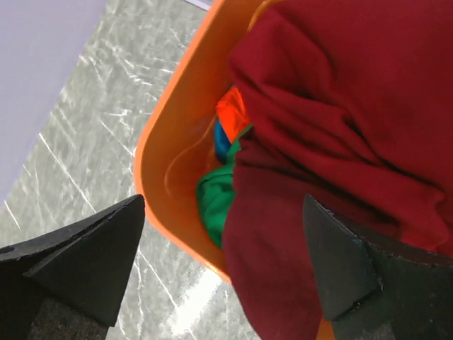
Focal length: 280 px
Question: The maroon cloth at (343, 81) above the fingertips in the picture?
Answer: Yep

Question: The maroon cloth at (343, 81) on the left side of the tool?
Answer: Nope

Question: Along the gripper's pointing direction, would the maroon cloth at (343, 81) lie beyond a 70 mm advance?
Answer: Yep

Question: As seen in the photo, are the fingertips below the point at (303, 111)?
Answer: Yep

